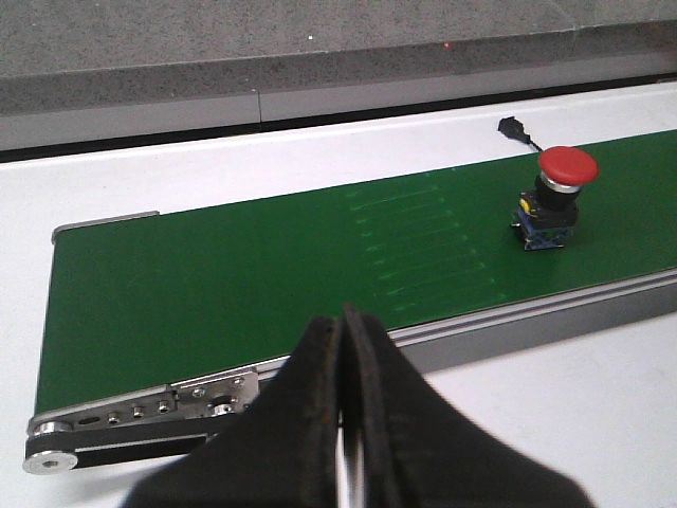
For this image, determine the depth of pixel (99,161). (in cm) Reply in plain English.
The camera is separated from pixel (99,161) by 55.9 cm.
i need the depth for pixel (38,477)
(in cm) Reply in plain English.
The distance from the camera to pixel (38,477) is 34.0 cm.
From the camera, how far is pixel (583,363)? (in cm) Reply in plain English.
Measured from the camera, pixel (583,363) is 40.7 cm away.
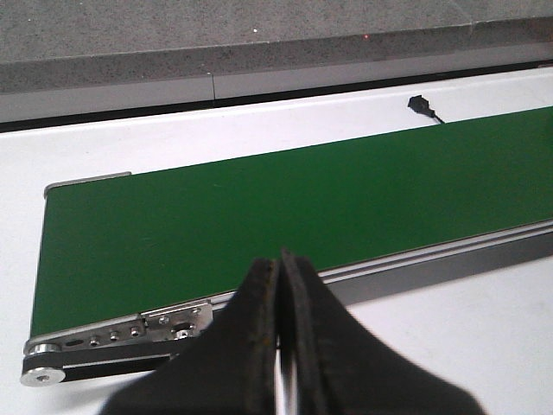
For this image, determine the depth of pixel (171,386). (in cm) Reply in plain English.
The camera is separated from pixel (171,386) by 6.0 cm.
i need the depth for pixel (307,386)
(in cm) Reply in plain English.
The distance from the camera to pixel (307,386) is 7.1 cm.
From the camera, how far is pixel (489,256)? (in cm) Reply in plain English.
Measured from the camera, pixel (489,256) is 40.9 cm away.
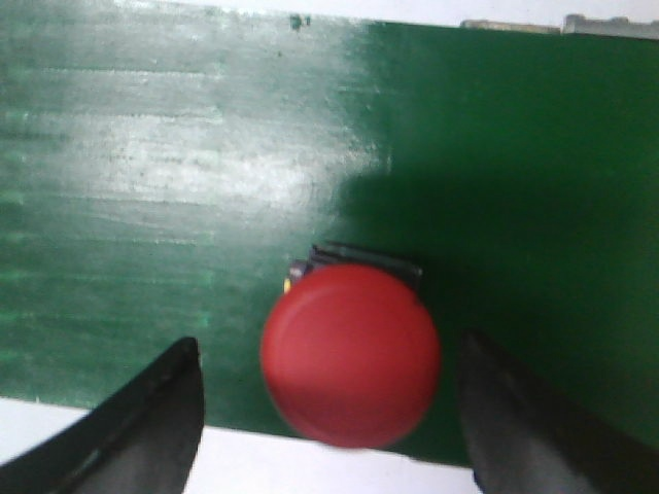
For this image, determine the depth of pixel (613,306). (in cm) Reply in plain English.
The camera is separated from pixel (613,306) by 17.6 cm.
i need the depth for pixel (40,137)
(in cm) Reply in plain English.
The distance from the camera to pixel (40,137) is 18.4 cm.
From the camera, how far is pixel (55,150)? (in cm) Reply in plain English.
Measured from the camera, pixel (55,150) is 18.4 cm away.
